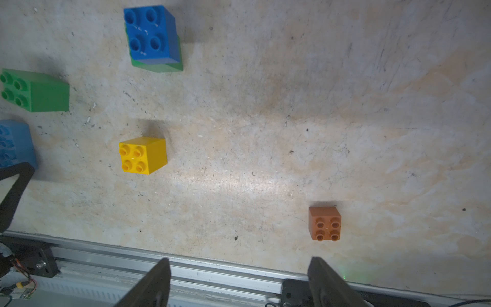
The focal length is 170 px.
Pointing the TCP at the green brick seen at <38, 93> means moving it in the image up.
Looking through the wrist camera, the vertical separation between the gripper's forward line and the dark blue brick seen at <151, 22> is 12 cm up.
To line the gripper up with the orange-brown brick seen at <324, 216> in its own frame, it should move 9 cm to the right and 5 cm down.
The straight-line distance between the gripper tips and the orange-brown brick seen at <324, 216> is 14 cm.
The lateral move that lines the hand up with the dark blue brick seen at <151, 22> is 7 cm to the left.
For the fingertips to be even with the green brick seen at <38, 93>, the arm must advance 14 cm.
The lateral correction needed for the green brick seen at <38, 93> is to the left.
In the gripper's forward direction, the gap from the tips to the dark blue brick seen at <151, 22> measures 9 cm.
